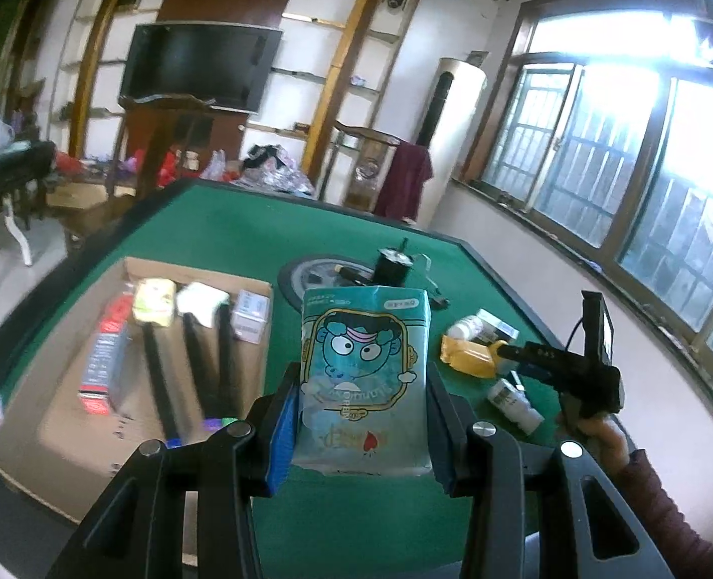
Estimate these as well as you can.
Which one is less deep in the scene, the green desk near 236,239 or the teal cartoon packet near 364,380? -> teal cartoon packet
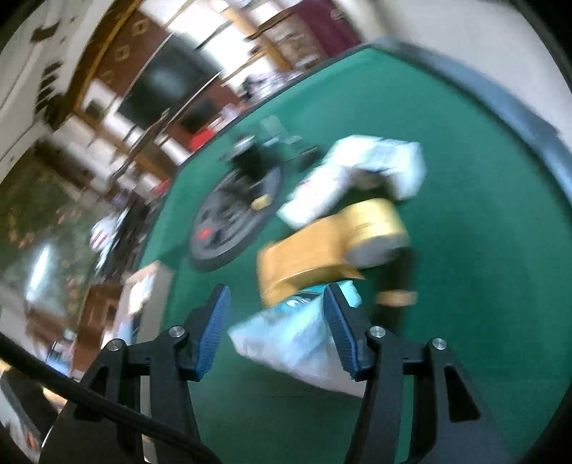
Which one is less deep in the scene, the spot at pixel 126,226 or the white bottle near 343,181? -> white bottle near 343,181
